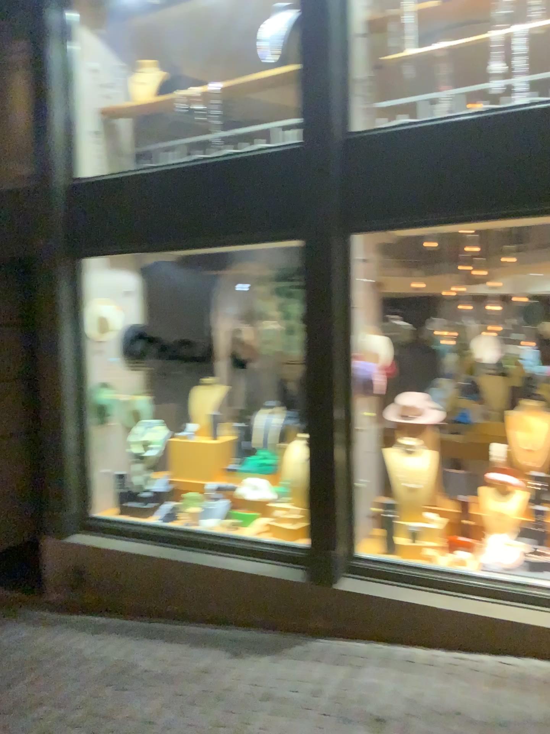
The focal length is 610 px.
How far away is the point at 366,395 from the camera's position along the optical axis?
3436 millimetres

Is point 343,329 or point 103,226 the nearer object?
point 343,329

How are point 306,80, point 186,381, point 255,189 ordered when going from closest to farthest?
point 306,80
point 255,189
point 186,381

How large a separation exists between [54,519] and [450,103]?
13.6 feet

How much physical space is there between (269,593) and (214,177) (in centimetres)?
247

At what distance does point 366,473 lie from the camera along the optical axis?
353cm

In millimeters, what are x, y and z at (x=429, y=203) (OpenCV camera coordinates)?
(797, -793, 3119)

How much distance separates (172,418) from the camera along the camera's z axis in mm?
4891

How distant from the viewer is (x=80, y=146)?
4160 mm

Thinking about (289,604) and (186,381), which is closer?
(289,604)

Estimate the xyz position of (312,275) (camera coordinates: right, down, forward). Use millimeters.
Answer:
(210, -456, 3328)

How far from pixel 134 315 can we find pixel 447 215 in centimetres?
252

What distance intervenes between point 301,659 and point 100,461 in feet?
6.73

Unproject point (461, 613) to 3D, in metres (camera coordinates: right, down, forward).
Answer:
(0.92, 1.25, 3.00)

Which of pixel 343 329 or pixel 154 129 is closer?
pixel 343 329

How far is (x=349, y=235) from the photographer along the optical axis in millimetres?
3268

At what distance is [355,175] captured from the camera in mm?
3260

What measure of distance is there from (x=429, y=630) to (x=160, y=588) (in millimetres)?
1703

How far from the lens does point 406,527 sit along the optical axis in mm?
3453

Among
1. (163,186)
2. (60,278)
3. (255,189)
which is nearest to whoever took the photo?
(255,189)

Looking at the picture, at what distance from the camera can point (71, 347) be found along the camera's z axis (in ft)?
13.8

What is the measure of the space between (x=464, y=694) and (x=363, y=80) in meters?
3.07

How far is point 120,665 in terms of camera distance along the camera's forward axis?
319cm
